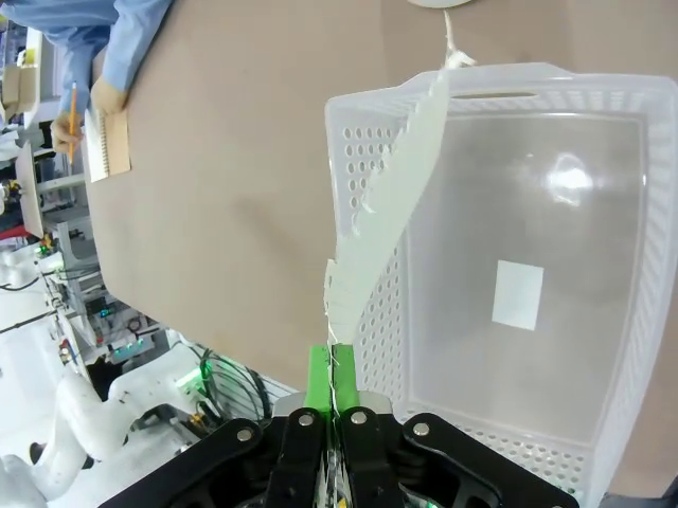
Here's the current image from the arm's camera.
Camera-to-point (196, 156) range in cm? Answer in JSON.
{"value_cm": 47.8}
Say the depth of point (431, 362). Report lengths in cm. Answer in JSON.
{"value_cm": 33.2}
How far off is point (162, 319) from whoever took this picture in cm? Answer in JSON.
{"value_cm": 70.2}
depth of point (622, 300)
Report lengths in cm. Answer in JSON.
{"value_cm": 21.7}
